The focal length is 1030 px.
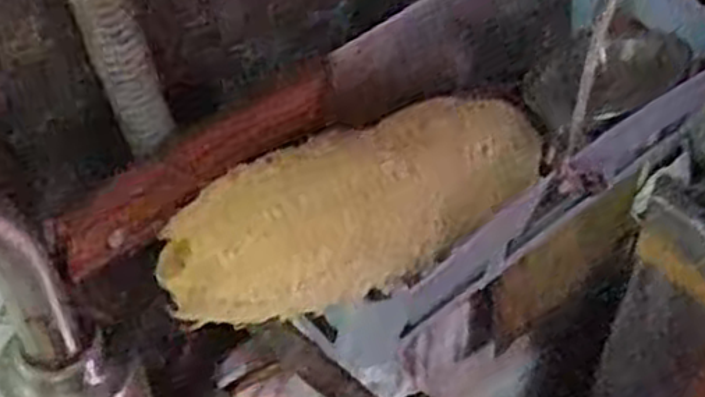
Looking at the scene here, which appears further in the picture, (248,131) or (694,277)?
(694,277)

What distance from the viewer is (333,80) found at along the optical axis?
44.6 cm

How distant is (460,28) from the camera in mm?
490

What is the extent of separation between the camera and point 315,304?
1.196 feet

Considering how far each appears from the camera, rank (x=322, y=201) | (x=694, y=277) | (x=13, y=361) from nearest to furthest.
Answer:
(x=322, y=201)
(x=13, y=361)
(x=694, y=277)

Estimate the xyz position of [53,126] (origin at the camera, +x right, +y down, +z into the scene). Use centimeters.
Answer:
(-10.7, -2.6, 37.2)

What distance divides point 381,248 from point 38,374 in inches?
5.41

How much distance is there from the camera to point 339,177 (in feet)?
1.196

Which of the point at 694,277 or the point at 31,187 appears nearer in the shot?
the point at 31,187

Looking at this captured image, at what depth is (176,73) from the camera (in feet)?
1.286

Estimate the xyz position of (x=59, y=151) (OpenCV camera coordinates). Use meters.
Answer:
(-0.106, -0.017, 0.376)

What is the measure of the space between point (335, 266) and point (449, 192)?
7.2 cm

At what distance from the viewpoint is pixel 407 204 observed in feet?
1.270

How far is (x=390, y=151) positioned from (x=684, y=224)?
1.430 ft

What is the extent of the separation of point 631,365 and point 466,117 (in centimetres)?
50.0

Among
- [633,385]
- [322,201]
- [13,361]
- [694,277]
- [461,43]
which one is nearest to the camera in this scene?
[322,201]

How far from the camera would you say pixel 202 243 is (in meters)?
0.339

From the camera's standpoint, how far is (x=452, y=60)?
48.9cm

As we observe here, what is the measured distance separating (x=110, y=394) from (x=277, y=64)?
0.149 meters

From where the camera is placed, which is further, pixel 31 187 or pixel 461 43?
pixel 461 43

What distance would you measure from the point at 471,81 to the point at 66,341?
230mm

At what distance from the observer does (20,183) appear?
0.369 meters

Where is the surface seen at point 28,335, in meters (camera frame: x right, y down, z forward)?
(-0.118, 0.050, 0.380)
